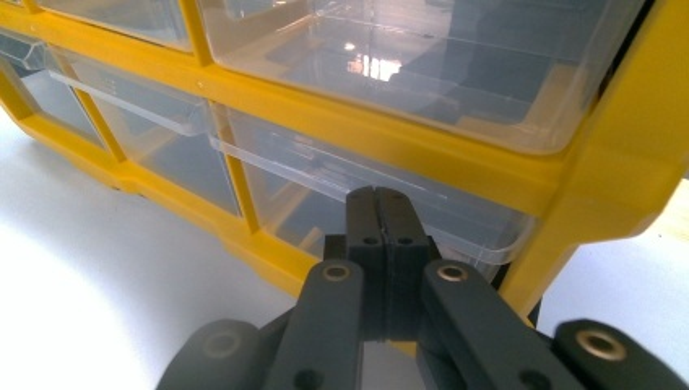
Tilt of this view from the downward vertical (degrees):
45°
